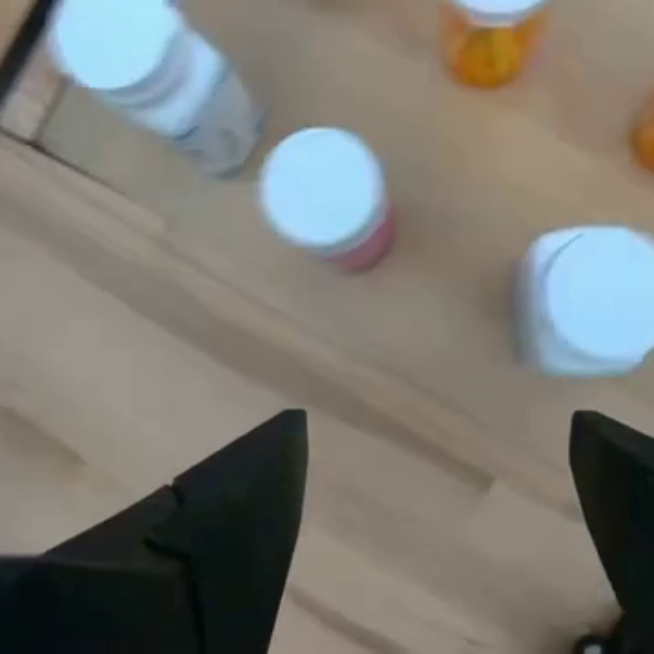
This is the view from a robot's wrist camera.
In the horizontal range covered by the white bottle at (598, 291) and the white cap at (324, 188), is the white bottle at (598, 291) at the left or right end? Right
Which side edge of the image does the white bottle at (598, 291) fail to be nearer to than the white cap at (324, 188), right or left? Left
